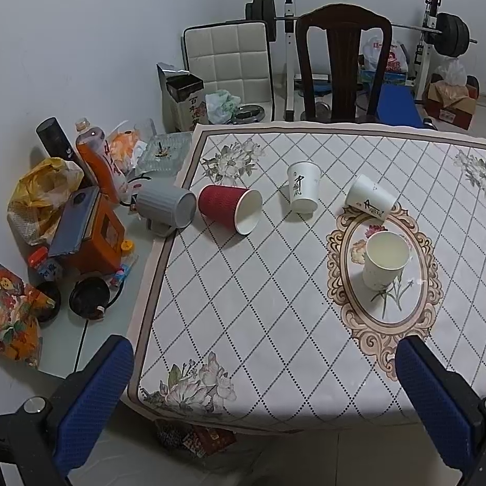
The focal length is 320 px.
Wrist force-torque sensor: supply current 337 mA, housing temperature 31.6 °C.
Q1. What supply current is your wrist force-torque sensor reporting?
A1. My wrist force-torque sensor reports a supply current of 337 mA.

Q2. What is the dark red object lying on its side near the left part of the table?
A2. A paper cup

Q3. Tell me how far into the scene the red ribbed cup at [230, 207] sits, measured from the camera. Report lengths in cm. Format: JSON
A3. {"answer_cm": 56.2}

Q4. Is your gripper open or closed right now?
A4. Open

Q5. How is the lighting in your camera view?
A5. The scene is lit well enough to see the objects clearly, though the light looks a little dull and cool.

